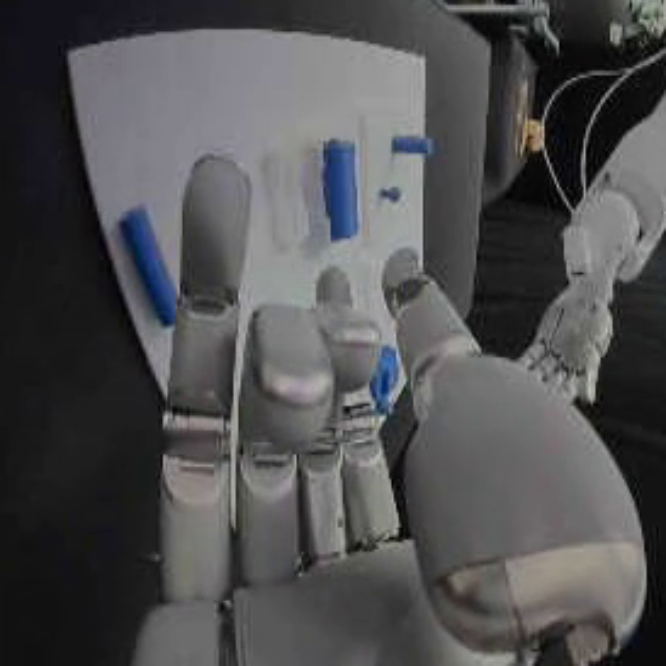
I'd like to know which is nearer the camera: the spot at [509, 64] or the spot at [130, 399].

The spot at [130, 399]

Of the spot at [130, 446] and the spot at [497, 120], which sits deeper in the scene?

The spot at [497, 120]

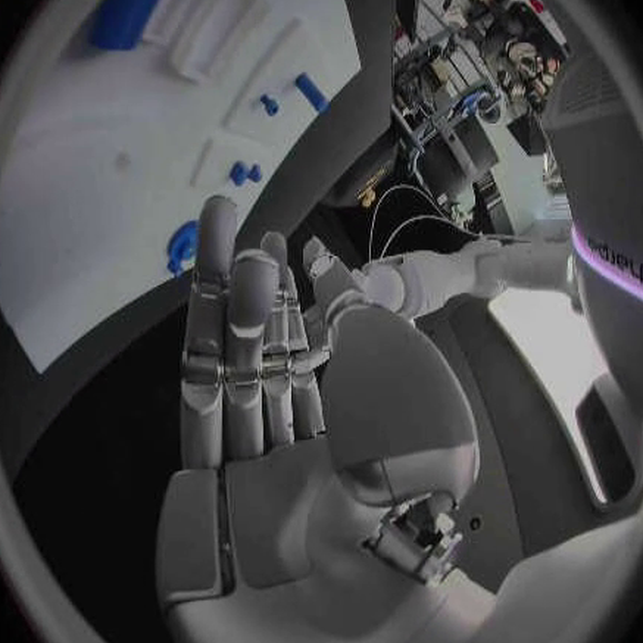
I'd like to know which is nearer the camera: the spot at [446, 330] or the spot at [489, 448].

The spot at [489, 448]

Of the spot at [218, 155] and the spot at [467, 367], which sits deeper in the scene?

The spot at [467, 367]

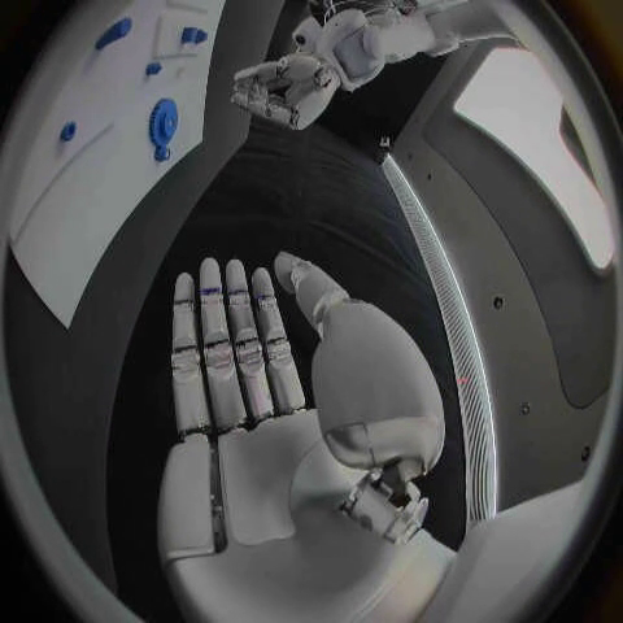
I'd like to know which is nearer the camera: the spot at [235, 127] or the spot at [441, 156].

The spot at [235, 127]

